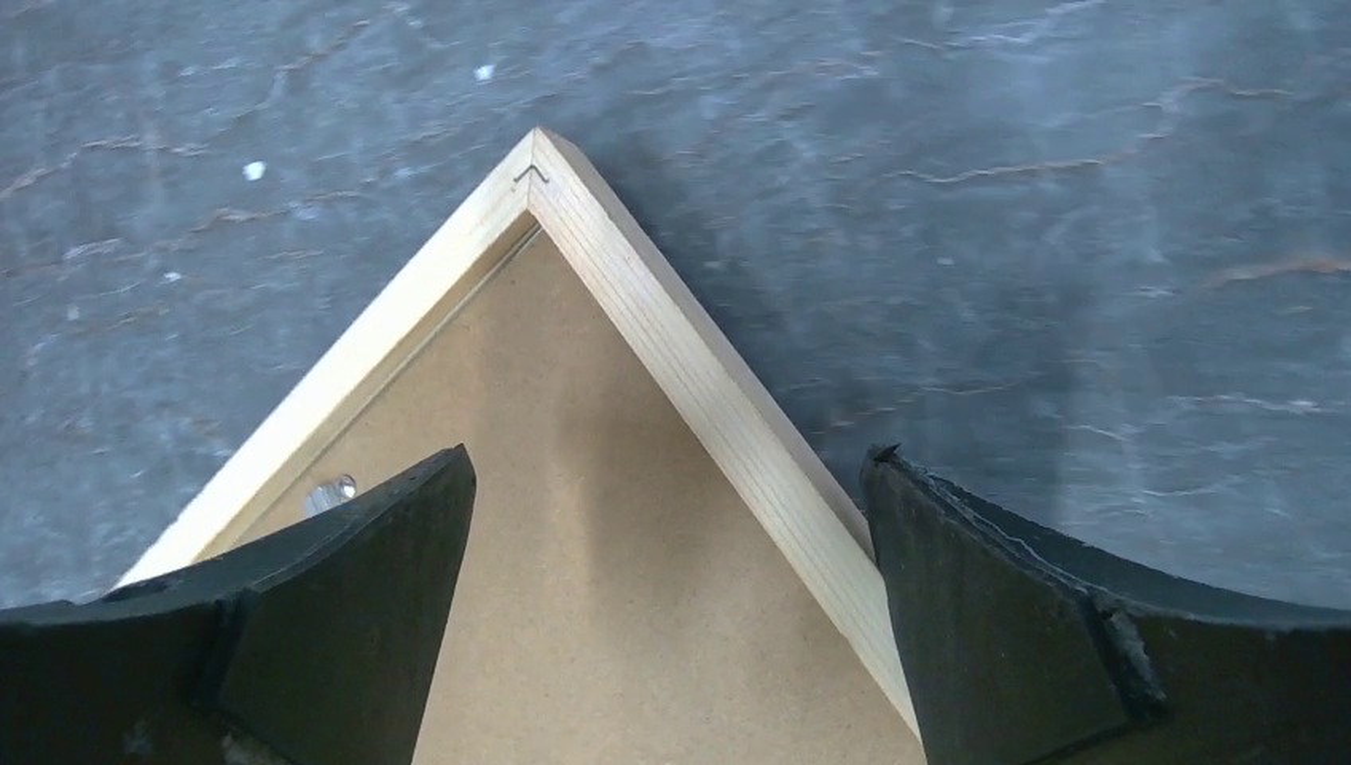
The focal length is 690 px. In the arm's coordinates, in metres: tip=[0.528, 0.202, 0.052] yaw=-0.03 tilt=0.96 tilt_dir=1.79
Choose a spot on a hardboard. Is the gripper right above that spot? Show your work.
Hardboard: at (644, 646)
Going straight down, the gripper lands at: (707, 452)
Error right in the picture ≈ -0.019 m
Error up in the picture ≈ -0.054 m
Picture right, in the arm's axes = (cos(yaw), sin(yaw)) = (cos(-0.03), sin(-0.03)) = (1.000, -0.030)
Picture up, in the arm's axes = (-sin(yaw), cos(yaw)) = (0.030, 1.000)
Move = error right × picture right + error up × picture up = -0.019 × (1.000, -0.030) + (-0.054) × (0.030, 1.000) = (-0.021, -0.053) m
New position = tip + move = (0.528, 0.202) + (-0.021, -0.053) = (0.507, 0.149) m
Distance to move = √((-0.021)² + (-0.053)²) = 0.057 m
Lined up (within 0.02 m)? 0.057 ≥ 0.02, so no
